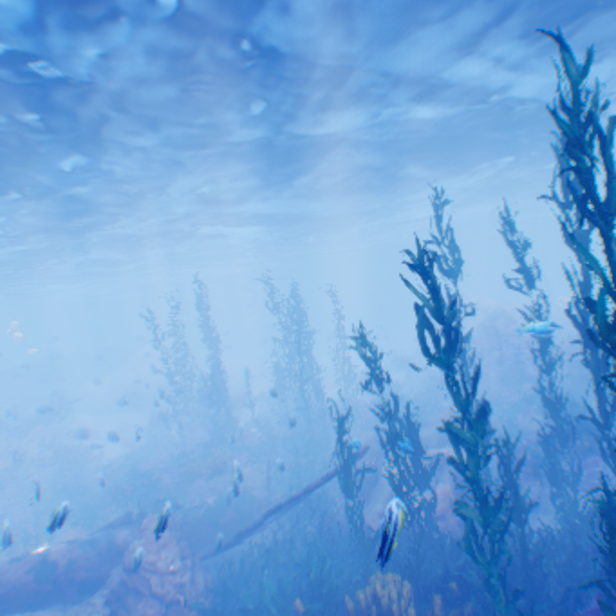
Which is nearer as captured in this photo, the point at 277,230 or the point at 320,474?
the point at 320,474

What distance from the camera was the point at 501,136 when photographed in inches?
1019

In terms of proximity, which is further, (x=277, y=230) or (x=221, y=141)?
(x=277, y=230)

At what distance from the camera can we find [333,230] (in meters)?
49.6

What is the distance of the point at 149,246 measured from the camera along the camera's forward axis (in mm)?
41645

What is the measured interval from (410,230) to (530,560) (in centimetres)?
5263

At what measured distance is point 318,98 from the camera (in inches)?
697

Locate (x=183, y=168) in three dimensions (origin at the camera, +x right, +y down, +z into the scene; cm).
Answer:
(-471, -558, 2342)

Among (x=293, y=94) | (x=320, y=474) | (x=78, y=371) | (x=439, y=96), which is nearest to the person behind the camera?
(x=293, y=94)

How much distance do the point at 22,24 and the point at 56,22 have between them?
597 mm

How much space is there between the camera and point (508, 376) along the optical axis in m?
25.5

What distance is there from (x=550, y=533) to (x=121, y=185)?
803 inches

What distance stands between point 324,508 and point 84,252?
26884 mm

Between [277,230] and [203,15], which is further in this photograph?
[277,230]

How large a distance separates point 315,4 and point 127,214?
20173mm

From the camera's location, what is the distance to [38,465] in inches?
1182

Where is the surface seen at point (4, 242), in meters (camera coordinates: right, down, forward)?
(-15.32, -3.56, 32.44)

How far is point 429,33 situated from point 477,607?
12.8 meters

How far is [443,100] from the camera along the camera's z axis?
1951 centimetres

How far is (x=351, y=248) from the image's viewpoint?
226 feet

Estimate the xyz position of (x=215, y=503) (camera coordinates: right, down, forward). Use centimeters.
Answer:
(-256, 574, 1832)

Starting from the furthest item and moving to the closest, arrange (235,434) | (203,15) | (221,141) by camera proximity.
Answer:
(235,434) > (221,141) > (203,15)

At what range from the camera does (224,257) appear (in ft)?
183
